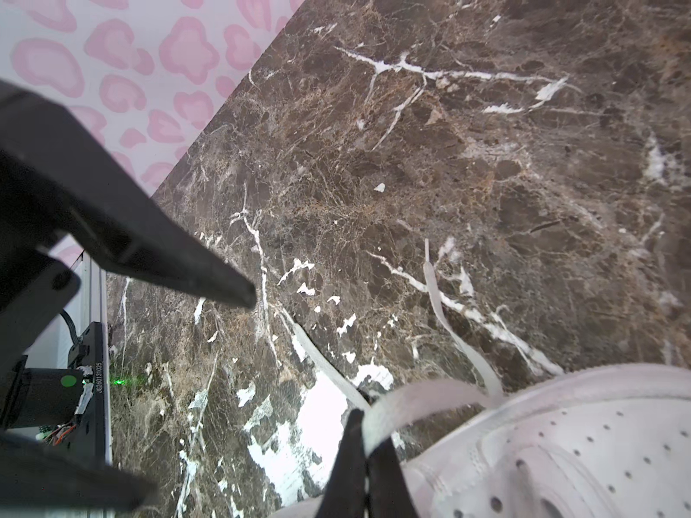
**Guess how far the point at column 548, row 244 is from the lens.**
about 17.4 cm

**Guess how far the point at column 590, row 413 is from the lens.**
about 10.5 cm

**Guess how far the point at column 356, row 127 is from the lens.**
about 30.4 cm

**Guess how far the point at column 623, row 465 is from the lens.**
about 9.0 cm

